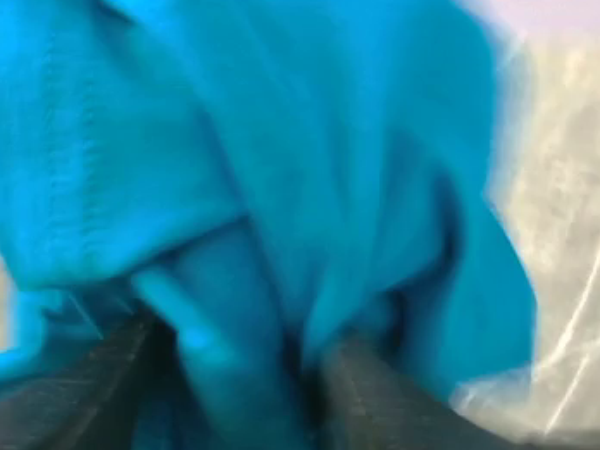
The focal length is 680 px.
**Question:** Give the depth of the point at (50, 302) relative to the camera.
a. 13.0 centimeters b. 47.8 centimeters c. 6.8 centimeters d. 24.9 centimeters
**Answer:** a

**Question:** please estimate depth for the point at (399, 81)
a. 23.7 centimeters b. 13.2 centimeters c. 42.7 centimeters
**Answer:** b

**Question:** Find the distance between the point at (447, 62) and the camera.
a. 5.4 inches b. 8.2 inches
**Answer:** a

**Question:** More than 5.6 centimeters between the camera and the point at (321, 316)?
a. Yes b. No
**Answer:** a

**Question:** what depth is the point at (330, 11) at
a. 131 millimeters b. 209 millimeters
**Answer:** a

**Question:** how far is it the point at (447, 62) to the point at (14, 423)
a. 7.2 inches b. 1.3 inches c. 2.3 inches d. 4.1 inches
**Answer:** d

